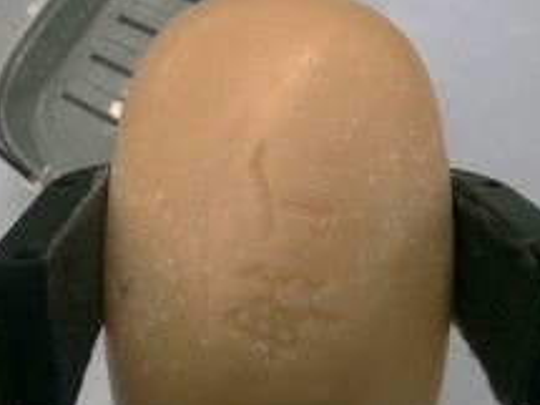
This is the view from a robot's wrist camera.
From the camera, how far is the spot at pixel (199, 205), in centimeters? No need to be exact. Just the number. 8
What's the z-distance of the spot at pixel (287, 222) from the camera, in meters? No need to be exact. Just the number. 0.07
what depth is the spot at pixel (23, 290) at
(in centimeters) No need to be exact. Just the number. 7
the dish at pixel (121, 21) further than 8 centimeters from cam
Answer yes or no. Yes.
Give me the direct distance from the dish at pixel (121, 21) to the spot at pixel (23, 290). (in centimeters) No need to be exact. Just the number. 14
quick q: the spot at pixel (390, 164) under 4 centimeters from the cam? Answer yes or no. No.
